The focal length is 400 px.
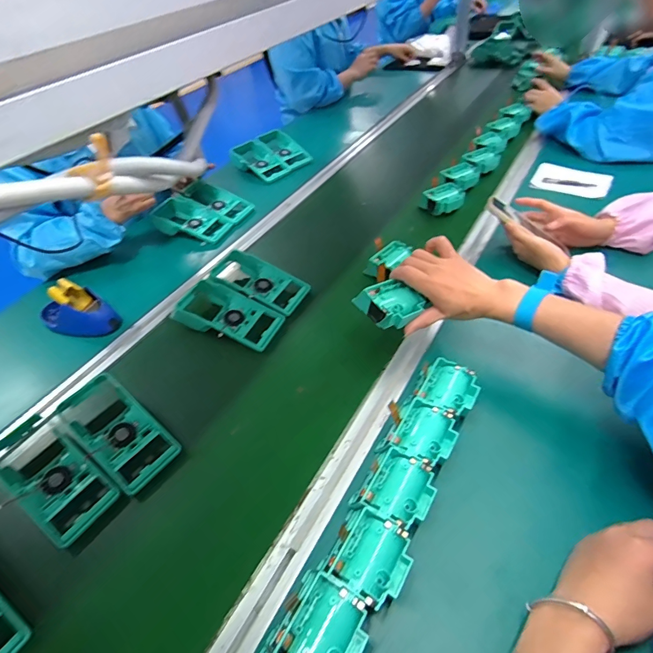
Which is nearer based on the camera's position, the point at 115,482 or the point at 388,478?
the point at 388,478

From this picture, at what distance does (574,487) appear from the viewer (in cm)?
47.2

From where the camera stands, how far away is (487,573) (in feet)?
1.304

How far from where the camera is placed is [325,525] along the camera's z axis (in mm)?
450

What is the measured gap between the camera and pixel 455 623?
14.45 inches

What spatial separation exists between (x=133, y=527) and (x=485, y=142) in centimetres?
112.3

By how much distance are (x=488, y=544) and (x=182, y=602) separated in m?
0.367

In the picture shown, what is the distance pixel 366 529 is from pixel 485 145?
99.4 centimetres

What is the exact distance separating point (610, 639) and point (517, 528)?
12.6 centimetres

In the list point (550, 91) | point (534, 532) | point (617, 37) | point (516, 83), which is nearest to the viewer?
point (534, 532)

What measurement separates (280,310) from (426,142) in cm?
119.3

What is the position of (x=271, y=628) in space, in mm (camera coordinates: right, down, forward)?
(-52, 287, 376)

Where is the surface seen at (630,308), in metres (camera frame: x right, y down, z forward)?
(0.430, -0.025, 0.560)

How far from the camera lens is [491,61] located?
5.512ft

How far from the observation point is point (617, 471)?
476mm

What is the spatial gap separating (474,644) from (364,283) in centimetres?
56.6

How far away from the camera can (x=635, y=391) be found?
1.334 ft

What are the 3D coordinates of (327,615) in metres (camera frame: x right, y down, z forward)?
(0.001, 0.256, 0.352)

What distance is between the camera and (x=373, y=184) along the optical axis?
1504mm

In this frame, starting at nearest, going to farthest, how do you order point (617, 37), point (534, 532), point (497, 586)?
point (497, 586) → point (534, 532) → point (617, 37)

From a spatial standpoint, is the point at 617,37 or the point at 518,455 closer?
the point at 518,455

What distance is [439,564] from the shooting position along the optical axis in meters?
0.400

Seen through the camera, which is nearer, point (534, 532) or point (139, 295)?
point (534, 532)
